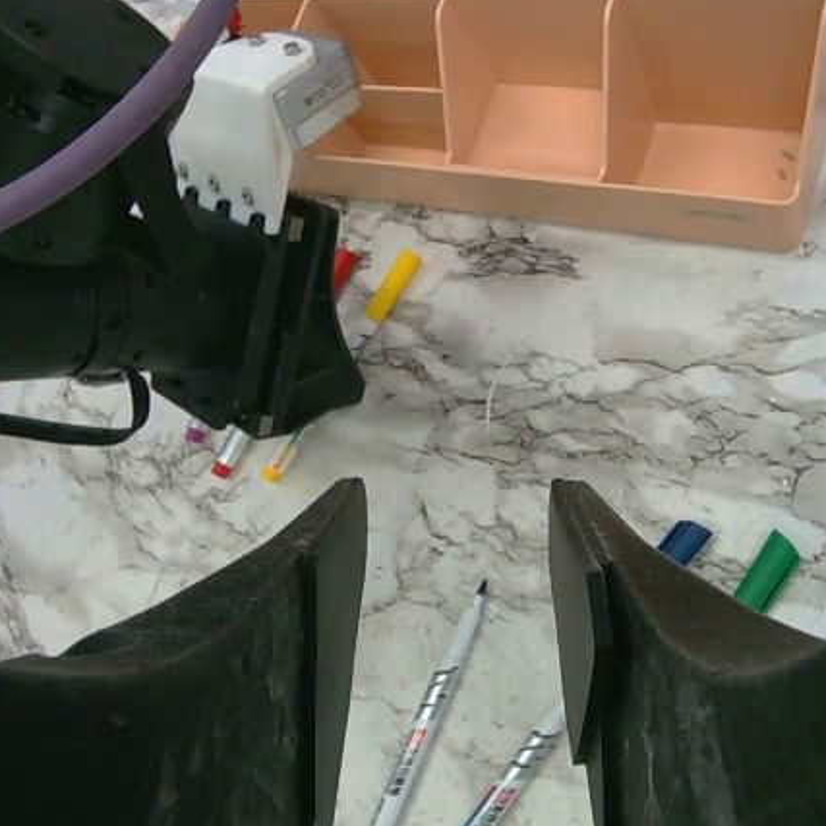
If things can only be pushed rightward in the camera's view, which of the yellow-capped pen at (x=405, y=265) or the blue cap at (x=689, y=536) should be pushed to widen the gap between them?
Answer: the blue cap
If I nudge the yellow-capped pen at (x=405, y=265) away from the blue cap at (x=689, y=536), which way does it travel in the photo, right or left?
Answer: left
